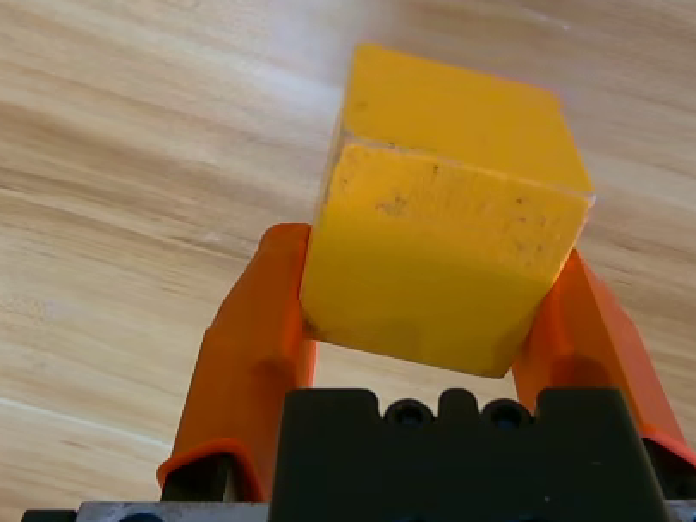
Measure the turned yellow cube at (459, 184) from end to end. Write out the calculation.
Real span ≈ 5.7 cm
Edge pixels: (414, 361), (487, 75)
Span in pixels = sqrt((487 - 414)^2 + (361 - 75)^2) = 295 px
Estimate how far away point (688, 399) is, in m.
0.233
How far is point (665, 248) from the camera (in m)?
0.206
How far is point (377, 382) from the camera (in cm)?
23.8
